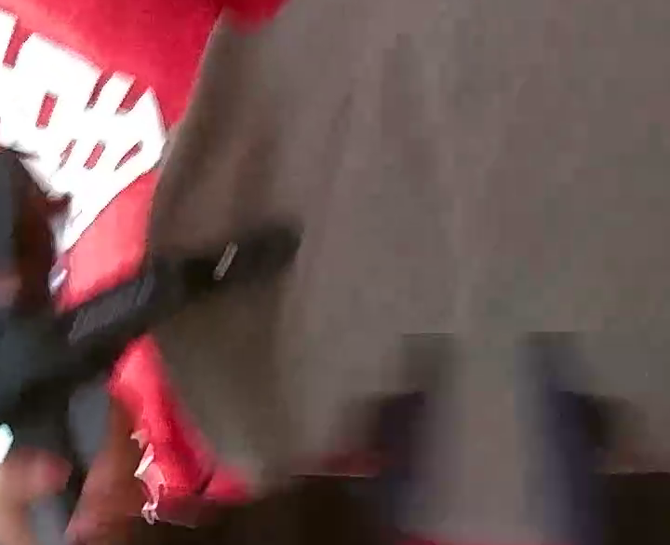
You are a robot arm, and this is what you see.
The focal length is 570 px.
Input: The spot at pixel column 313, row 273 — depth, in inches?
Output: 8.8 in
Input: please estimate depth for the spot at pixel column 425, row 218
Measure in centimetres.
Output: 19.3 cm
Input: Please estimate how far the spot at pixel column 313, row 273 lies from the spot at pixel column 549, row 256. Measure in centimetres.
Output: 9.6 cm
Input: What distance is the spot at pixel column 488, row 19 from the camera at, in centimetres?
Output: 17.4 cm
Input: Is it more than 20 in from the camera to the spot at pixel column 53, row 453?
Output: no
